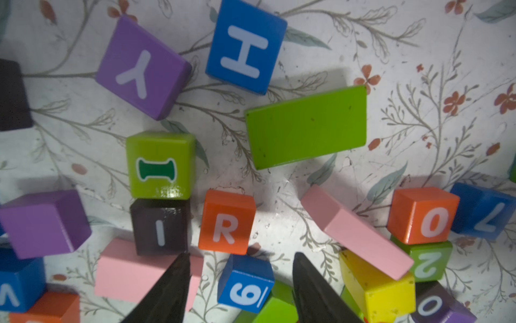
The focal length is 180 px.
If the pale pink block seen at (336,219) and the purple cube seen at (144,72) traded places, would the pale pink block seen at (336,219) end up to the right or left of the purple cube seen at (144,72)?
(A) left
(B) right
A

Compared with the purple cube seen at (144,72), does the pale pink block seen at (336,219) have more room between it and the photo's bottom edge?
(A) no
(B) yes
A

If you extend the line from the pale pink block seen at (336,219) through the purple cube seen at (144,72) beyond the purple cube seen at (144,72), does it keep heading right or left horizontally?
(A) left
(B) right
A

